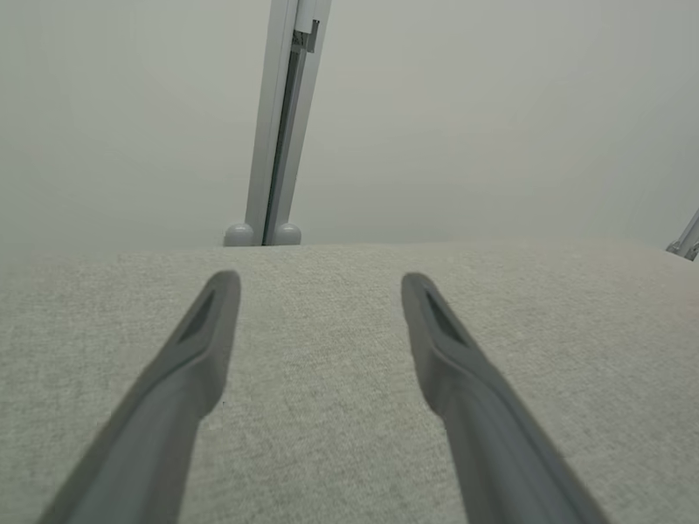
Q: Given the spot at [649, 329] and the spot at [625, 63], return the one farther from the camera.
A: The spot at [625, 63].
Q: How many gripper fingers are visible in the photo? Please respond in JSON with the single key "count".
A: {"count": 2}
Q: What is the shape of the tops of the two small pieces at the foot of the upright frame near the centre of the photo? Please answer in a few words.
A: Rounded, like small domes.
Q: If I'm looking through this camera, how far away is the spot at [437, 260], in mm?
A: 329 millimeters.
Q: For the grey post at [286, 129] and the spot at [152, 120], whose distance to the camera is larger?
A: The grey post at [286, 129].
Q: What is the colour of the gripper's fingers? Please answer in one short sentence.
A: The gripper's fingers are grey.
